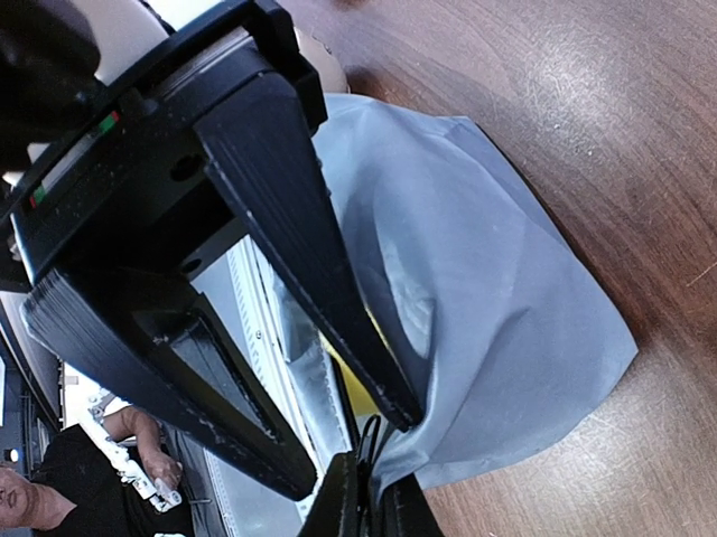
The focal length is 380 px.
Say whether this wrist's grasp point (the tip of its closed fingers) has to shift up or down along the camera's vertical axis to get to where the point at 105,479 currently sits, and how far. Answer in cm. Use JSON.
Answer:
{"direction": "down", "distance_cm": 50.8}

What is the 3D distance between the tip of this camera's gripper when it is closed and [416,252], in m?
0.059

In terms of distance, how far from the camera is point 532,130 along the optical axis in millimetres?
165

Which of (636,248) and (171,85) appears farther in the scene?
(636,248)

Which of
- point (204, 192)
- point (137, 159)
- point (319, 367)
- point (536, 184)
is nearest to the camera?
point (137, 159)

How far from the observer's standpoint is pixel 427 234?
0.094 metres

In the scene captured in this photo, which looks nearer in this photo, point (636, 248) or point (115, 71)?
point (115, 71)

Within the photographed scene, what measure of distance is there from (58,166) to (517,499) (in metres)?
0.228

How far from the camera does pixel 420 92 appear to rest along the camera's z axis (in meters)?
0.229

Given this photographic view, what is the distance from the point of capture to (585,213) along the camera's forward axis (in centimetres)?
14.5

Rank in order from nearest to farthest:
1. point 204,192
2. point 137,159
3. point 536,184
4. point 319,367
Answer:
1. point 137,159
2. point 204,192
3. point 319,367
4. point 536,184

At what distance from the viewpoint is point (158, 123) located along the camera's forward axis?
0.206 ft

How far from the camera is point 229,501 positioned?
0.578 meters

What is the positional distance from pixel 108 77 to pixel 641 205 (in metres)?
0.179

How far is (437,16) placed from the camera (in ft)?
0.702

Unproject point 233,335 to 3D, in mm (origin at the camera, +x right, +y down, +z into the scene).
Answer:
(-182, 96, 505)

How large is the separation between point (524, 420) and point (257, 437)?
0.073m

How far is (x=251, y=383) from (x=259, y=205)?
2.24 inches

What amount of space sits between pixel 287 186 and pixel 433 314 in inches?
1.68

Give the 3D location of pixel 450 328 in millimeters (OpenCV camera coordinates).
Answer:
(19, 14, 81)

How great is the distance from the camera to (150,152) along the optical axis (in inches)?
2.43

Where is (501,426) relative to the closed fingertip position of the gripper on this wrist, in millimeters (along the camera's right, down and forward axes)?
(36, -10, 2)

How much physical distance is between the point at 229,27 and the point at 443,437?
0.337 ft

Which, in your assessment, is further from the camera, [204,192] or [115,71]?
[204,192]

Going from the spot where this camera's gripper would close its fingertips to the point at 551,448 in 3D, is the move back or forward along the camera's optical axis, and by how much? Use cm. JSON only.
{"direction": "forward", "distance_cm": 5.9}

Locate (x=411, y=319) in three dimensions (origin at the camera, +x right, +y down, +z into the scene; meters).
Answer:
(0.011, 0.013, 0.089)

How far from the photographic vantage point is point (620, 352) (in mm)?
116
